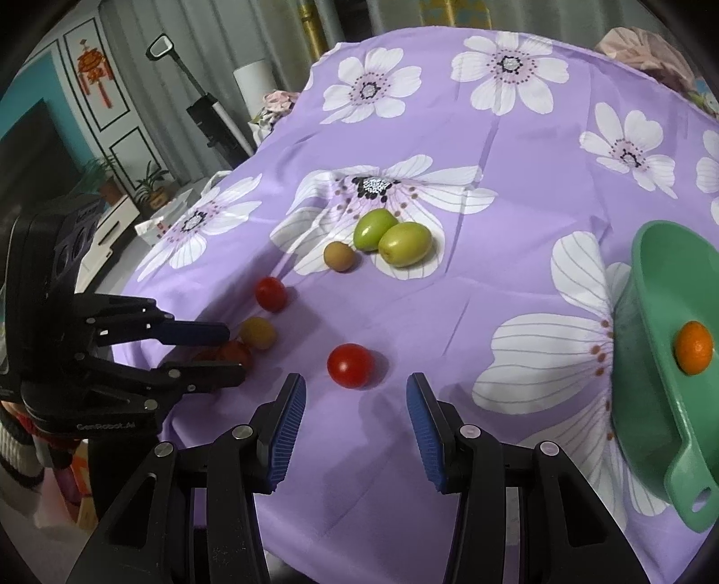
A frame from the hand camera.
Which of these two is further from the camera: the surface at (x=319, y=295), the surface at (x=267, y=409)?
surface at (x=319, y=295)
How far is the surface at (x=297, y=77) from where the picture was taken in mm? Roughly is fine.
828
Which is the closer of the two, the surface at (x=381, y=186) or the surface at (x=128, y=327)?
surface at (x=128, y=327)
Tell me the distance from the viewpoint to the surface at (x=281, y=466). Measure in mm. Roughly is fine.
73
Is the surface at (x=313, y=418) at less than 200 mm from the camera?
yep
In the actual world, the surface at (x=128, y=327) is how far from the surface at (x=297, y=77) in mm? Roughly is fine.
1204
